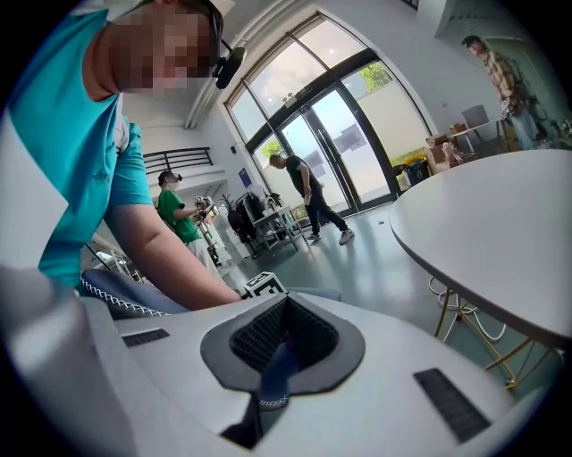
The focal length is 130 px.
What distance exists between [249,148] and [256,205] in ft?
5.299

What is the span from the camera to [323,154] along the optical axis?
2.436 m

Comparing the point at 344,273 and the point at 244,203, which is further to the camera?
the point at 244,203

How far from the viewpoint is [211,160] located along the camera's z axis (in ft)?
12.602

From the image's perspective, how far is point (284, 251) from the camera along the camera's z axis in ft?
8.647

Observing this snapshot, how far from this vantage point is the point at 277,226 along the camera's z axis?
9.864ft

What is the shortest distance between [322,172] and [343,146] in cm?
65.6

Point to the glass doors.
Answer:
(349,135)

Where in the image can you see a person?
(309, 192)

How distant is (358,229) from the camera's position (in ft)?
5.961

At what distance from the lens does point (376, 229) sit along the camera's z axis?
1.525 m

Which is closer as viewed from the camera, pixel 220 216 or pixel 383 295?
pixel 383 295

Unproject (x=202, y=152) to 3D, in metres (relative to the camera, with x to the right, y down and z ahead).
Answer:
(-2.713, -2.459, 3.621)

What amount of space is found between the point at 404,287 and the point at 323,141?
2.651 m

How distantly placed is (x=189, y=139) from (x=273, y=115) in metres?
3.061

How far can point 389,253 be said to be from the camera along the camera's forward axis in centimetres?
101.4

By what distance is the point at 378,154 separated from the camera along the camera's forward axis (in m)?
1.898

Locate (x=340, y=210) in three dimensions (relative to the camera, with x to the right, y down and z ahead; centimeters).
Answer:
(112.8, -37.8, 272.5)
